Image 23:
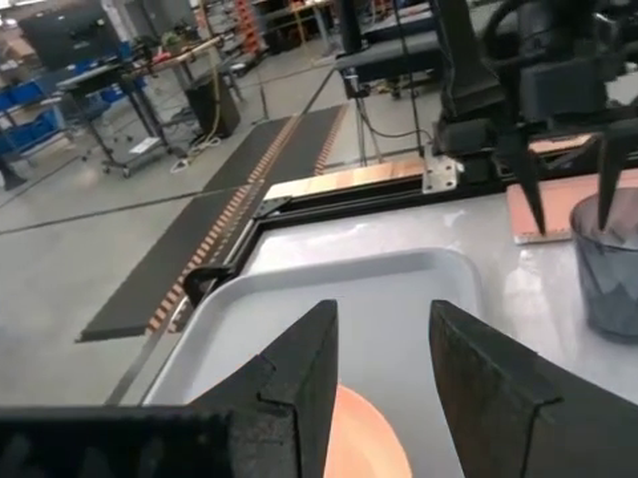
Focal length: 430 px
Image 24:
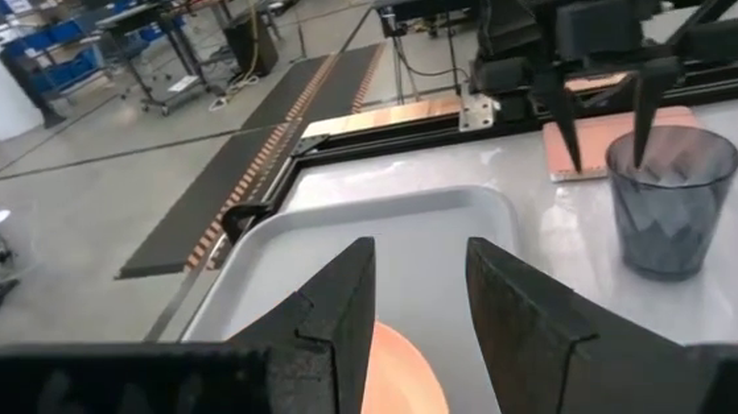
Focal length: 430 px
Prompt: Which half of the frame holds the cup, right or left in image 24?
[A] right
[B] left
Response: A

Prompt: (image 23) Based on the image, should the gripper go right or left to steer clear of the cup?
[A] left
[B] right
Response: A

